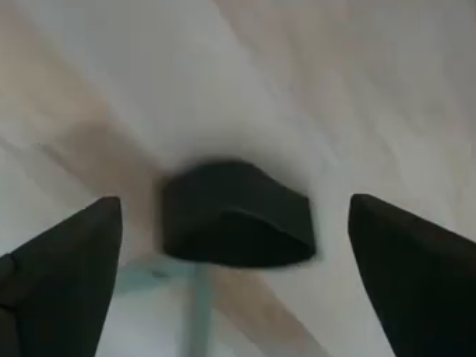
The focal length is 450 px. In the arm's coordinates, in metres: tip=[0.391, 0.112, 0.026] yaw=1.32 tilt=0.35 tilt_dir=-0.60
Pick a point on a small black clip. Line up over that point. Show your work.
Small black clip: at (236, 216)
Going straight down, the gripper lands at: (248, 119)
Gap right in the picture ≈ -0.001 m
Gap up in the picture ≈ -0.024 m
Picture right, in the arm's axes = (cos(yaw), sin(yaw)) = (cos(1.32), sin(1.32)) = (0.248, 0.969)
Picture up, in the arm's axes = (-sin(yaw), cos(yaw)) = (-0.969, 0.248)
Move = gap right × picture right + gap up × picture up = -0.001 × (0.248, 0.969) + (-0.024) × (-0.969, 0.248) = (0.023, -0.007) m
Goal = tip + move = (0.391, 0.112) + (0.023, -0.007) = (0.414, 0.105) m
Distance to move = √(0.023² + (-0.007)²) = 0.024 m
Lined up before the move (within 0.02 m)? 0.024 ≥ 0.02, so no
